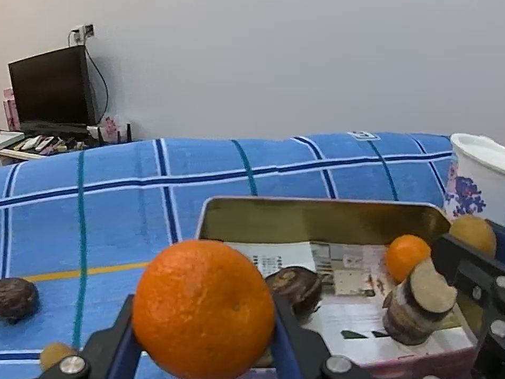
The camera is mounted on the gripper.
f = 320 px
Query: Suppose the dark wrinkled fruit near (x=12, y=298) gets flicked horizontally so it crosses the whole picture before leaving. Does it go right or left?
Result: right
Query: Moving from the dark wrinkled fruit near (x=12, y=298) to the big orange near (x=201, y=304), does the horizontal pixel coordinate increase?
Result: yes
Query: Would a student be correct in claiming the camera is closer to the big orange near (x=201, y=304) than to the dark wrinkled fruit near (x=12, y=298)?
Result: yes
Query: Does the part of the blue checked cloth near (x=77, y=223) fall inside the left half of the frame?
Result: yes
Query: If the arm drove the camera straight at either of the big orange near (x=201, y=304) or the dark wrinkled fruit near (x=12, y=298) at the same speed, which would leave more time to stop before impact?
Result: the dark wrinkled fruit
